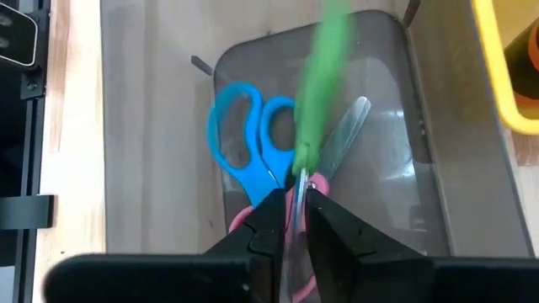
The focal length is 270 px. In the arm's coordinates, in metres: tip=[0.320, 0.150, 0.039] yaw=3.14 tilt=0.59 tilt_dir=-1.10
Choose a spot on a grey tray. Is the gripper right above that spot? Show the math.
Grey tray: at (430, 151)
Spot straight below the gripper: (314, 197)
Error right in the picture ≈ 0.062 m
Error up in the picture ≈ 0.024 m
Picture right, in the arm's axes = (cos(yaw), sin(yaw)) = (cos(3.14), sin(3.14)) = (-1.000, 0.002)
Picture up, in the arm's axes = (-sin(yaw), cos(yaw)) = (-0.002, -1.000)
Move = error right × picture right + error up × picture up = 0.062 × (-1.000, 0.002) + 0.024 × (-0.002, -1.000) = (-0.062, -0.024) m
Target = tip + move = (0.320, 0.150) + (-0.062, -0.024) = (0.258, 0.126) m
Length of the move = √((-0.062)² + (-0.024)²) = 0.066 m
Lined up (within 0.02 m)? 0.066 ≥ 0.02, so no
